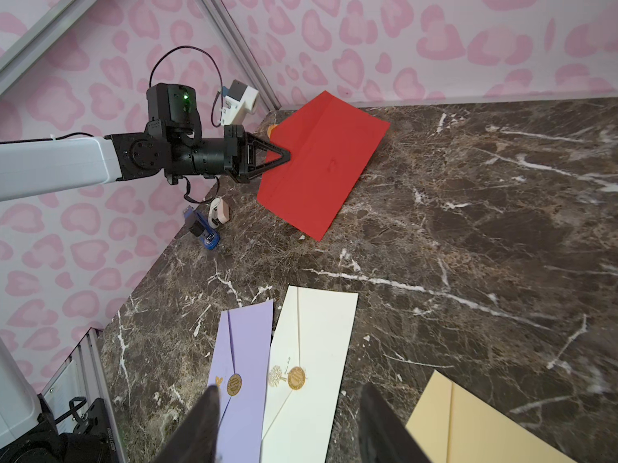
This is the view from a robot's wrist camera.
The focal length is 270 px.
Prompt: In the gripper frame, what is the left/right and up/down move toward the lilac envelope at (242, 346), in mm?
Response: Left 69 mm and down 222 mm

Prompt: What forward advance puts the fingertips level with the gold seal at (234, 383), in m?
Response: 0.200 m

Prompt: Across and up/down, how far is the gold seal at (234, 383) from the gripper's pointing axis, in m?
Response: Left 0.076 m and down 0.247 m

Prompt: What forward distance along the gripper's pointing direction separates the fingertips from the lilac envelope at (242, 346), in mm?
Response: 240 mm

